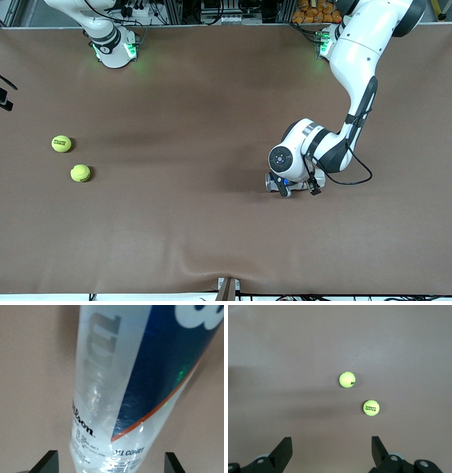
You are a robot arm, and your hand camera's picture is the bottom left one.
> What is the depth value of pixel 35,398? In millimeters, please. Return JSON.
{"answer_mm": 201}
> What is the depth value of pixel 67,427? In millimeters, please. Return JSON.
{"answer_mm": 224}
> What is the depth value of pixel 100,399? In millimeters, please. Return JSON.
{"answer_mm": 100}
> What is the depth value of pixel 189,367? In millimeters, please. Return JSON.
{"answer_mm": 87}
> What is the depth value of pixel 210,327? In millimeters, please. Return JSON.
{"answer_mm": 75}
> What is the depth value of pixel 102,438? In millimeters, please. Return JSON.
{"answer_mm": 116}
